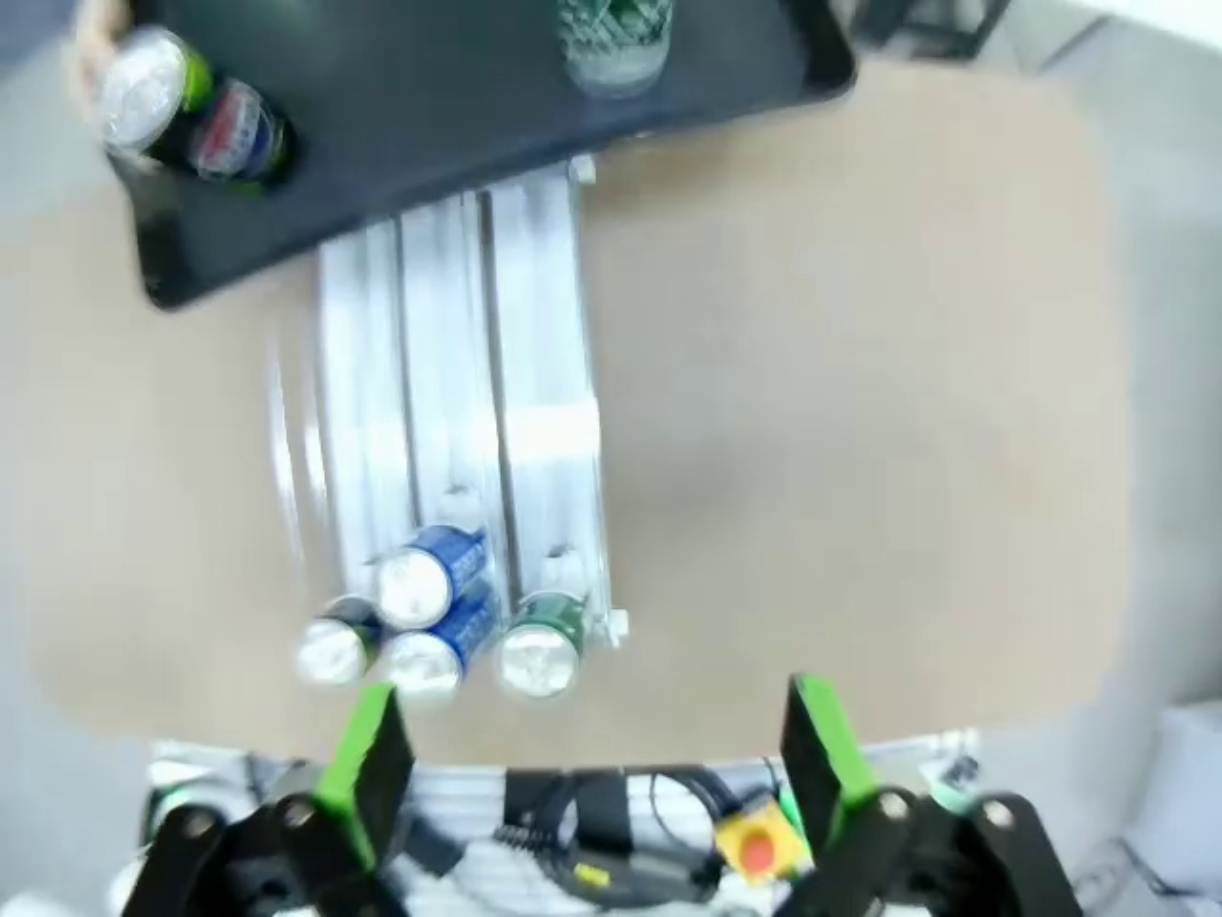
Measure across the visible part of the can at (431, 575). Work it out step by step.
Real span ≈ 4.2 cm
Edge pixels: (409, 546), (451, 600)
Apparent span = √((451 - 409)² + (600 - 546)²) = 68 px
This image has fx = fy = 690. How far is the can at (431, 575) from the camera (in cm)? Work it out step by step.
Distance = focal length · real span / apparent span = 690 · 4.2 / 68 = 42.6 cm
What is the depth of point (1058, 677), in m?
0.536
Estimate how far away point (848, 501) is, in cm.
52.9
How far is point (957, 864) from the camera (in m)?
0.082
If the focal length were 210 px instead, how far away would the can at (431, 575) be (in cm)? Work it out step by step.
Distance = focal length · real span / apparent span = 210 · 4.2 / 68 = 13.0 cm
